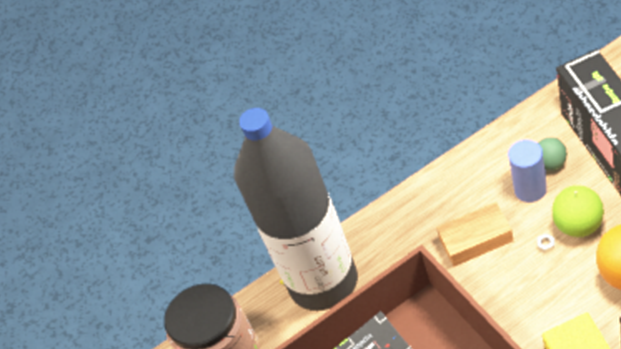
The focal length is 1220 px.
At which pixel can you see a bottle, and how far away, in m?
(293, 213), 1.336 m

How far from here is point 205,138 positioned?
2628 millimetres

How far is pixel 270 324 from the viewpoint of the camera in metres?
1.494

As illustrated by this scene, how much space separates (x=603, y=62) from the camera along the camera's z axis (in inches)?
58.92

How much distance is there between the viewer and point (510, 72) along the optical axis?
2.544 metres

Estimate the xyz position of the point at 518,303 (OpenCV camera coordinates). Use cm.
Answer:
(24.4, 15.3, 142.7)

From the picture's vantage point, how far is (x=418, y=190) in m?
1.564

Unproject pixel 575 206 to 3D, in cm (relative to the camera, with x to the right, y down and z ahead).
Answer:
(31.2, 3.8, 142.2)

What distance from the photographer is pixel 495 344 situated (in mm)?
1372

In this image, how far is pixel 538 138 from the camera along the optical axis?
1.568 m

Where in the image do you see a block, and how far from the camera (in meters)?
(475, 233), 1.471 meters

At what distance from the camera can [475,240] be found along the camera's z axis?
4.807ft
